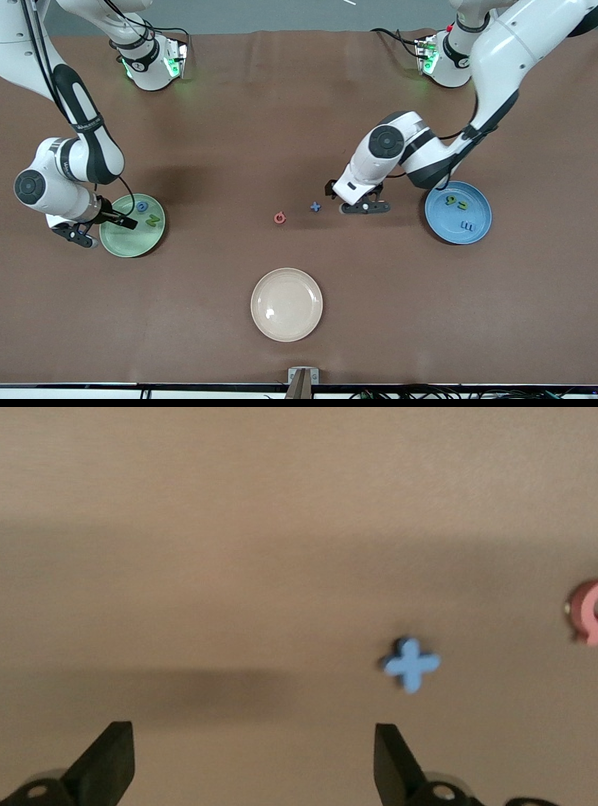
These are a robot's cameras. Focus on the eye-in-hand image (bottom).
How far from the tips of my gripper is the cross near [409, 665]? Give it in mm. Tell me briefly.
I estimate 100 mm.
